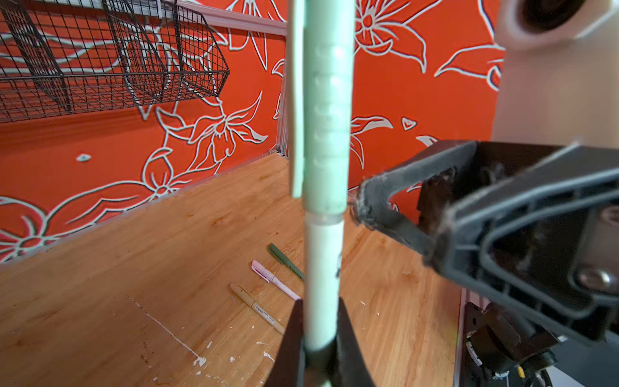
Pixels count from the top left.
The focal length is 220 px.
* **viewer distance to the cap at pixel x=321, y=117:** 2 inches
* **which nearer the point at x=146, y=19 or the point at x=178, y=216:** the point at x=146, y=19
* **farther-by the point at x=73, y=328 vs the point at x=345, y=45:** 11 inches
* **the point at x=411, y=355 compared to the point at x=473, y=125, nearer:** the point at x=411, y=355
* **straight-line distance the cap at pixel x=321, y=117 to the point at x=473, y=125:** 25 inches
